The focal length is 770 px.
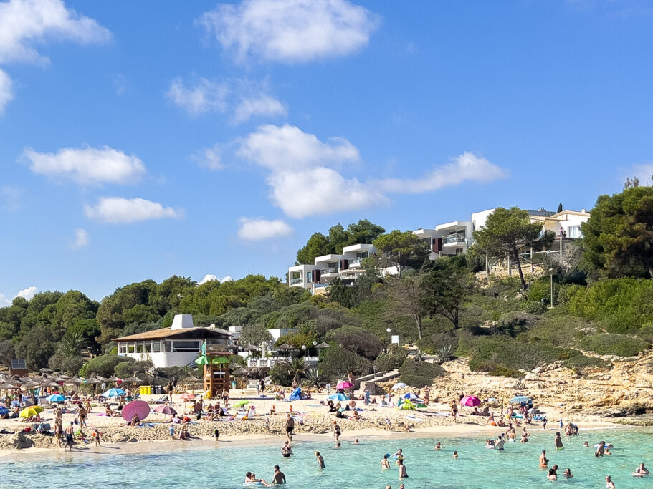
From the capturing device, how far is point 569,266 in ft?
247

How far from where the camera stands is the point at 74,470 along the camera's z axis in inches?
1187

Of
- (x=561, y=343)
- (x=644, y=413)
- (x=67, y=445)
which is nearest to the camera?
(x=67, y=445)

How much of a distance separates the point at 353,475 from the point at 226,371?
30.2 m

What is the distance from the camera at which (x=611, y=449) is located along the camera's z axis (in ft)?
112

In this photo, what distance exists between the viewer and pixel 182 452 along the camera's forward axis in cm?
3463

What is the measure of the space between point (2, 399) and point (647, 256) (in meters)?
53.3

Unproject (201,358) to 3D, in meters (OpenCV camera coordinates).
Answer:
(-10.19, 9.38, 61.53)

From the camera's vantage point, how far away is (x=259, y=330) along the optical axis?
246 feet

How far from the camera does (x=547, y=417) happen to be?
45475mm

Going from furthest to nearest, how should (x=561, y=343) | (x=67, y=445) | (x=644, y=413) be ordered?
(x=561, y=343) > (x=644, y=413) > (x=67, y=445)

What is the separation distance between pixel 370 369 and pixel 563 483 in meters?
34.5

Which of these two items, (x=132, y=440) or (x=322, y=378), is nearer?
(x=132, y=440)

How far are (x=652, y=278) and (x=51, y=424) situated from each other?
48.3m

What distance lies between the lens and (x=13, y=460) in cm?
3253

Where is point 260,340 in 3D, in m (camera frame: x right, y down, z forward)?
(-6.42, 9.41, 73.39)

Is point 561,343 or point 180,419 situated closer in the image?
point 180,419

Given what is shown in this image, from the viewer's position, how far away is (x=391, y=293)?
7468cm

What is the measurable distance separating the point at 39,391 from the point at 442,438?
35940 millimetres

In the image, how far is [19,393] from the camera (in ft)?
189

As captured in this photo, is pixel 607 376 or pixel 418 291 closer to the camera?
pixel 607 376

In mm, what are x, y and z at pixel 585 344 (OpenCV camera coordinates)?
(18232, 7377, 56391)

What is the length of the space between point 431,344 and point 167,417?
24.4 meters
